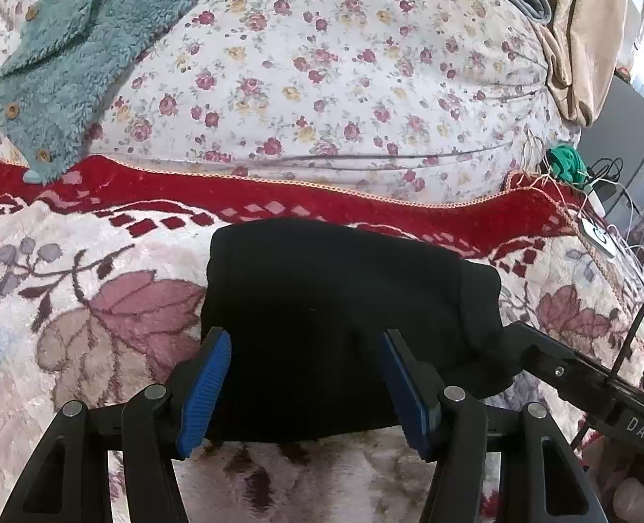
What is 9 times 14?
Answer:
126
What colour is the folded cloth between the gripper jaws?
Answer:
Black
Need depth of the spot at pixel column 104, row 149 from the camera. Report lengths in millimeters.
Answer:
Approximately 316 millimetres.
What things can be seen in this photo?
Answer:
A folded cloth, a patterned blanket, a floral sheet, a fuzzy buttoned garment, some cables and gripper jaws are in view.
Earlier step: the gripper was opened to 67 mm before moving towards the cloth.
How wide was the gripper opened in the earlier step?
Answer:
67 mm
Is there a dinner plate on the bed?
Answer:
No, there isn't one.
